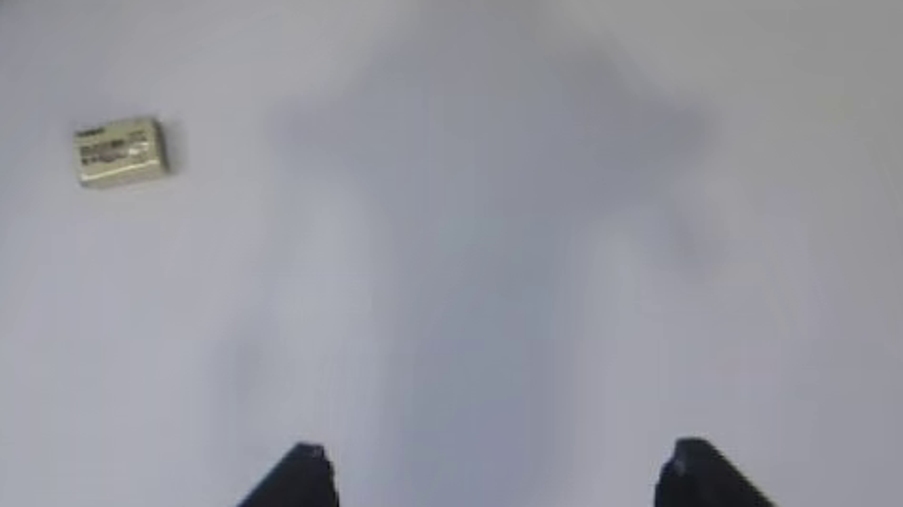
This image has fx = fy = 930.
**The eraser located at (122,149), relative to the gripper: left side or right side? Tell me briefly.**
Left for the eraser located at (122,149).

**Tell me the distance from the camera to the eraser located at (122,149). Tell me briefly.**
Looks like 0.369 meters.

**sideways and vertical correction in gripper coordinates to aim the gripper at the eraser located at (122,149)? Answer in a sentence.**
It's 0.139 meters left and 0.035 meters down in the gripper's frame.

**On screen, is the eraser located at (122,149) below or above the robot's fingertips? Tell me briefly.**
The eraser located at (122,149) appears above the robot's fingertips in the photo.

